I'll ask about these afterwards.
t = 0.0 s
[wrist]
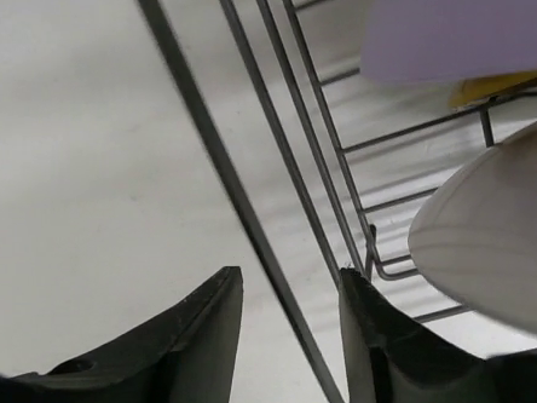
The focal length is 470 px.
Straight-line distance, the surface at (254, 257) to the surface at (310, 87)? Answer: 9.6 cm
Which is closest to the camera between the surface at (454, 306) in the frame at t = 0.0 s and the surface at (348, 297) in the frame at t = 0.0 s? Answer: The surface at (348, 297) in the frame at t = 0.0 s
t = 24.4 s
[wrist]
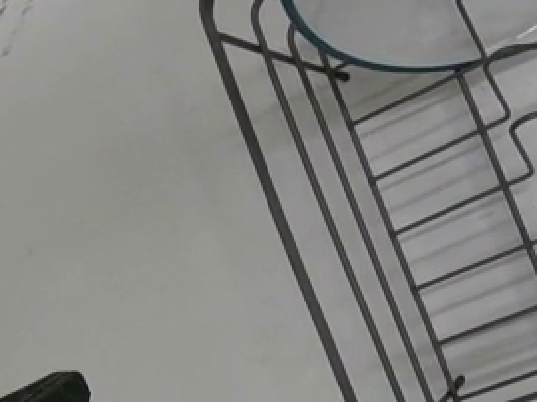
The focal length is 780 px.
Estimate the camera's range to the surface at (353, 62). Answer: 35.6 cm
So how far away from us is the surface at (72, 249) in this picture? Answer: 50.0 cm
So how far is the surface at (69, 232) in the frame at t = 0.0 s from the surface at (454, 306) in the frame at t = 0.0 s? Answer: 21.8 cm
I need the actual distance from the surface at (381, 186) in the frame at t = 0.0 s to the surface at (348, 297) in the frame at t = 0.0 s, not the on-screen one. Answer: 12.9 cm
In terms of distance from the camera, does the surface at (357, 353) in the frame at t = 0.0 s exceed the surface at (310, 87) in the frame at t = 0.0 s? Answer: No
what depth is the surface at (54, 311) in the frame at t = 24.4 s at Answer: 50.5 cm
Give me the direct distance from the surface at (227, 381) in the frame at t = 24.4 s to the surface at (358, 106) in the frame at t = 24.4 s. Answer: 17.5 cm
